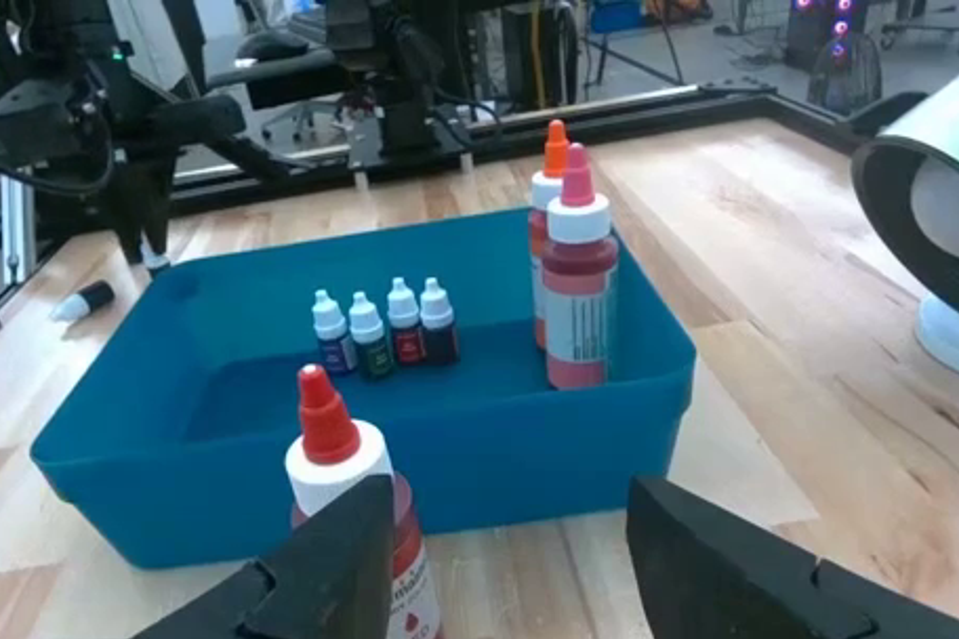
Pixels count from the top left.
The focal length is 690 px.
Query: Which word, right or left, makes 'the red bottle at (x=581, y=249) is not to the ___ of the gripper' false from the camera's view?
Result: Right.
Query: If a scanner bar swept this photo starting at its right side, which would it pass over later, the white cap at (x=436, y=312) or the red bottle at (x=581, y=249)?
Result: The white cap.
